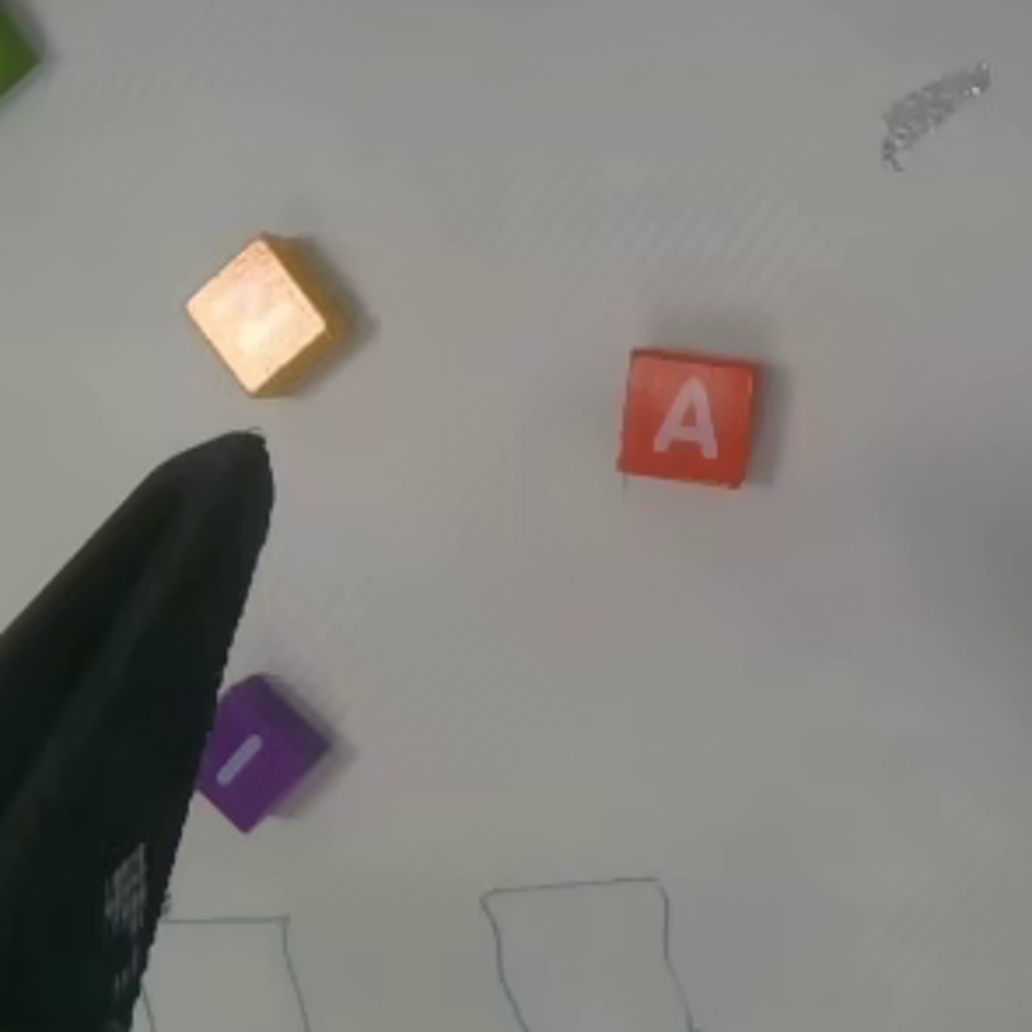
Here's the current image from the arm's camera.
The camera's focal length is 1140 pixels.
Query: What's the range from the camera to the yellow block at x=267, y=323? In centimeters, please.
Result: From the lens, the yellow block at x=267, y=323 is about 28.2 centimeters away.
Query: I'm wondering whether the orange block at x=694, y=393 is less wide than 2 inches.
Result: yes
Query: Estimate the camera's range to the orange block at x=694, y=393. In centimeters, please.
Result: Looking through the camera, the orange block at x=694, y=393 is about 26.7 centimeters away.
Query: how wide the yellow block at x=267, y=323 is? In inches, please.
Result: From the image, the width of the yellow block at x=267, y=323 is estimated at 1.1 inches.
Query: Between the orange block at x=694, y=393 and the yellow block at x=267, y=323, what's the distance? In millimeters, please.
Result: Straight-line distance, the orange block at x=694, y=393 to the yellow block at x=267, y=323: 107 millimeters.
